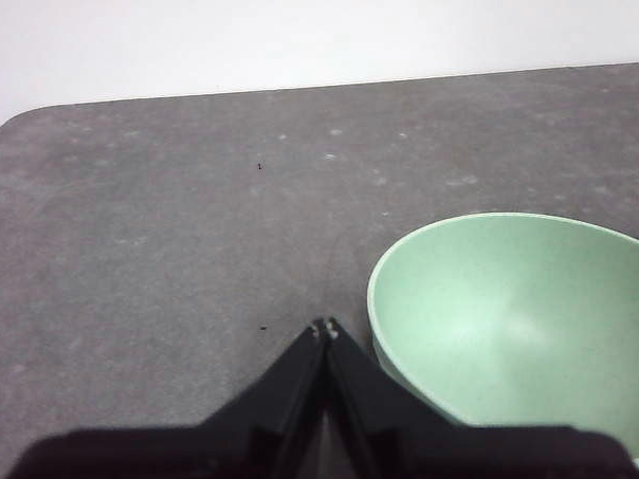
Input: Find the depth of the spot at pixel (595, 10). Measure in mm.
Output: 758 millimetres
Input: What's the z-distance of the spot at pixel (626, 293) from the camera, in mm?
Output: 243 millimetres
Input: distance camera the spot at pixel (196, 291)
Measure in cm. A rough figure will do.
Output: 36 centimetres
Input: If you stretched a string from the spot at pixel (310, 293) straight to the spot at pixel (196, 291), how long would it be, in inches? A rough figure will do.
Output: 3 inches
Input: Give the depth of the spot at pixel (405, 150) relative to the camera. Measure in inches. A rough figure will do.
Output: 22 inches
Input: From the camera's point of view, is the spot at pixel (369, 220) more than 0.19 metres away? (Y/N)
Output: Y
